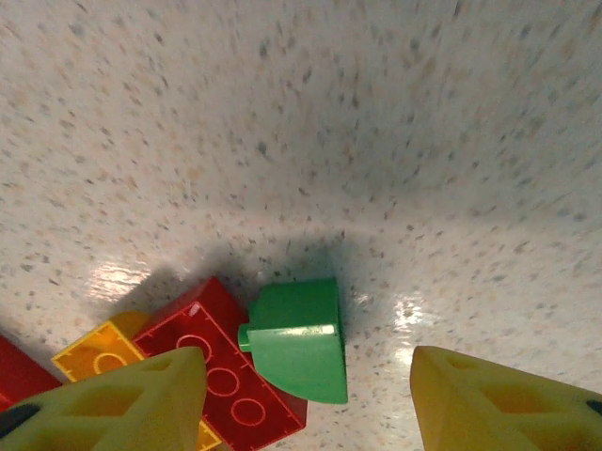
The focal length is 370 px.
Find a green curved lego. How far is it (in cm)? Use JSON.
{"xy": [299, 341], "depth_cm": 11.6}
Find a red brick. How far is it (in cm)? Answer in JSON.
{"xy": [221, 375], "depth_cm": 13.4}
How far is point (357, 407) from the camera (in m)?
0.159
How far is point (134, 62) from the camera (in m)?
0.122
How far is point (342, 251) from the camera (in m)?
0.138
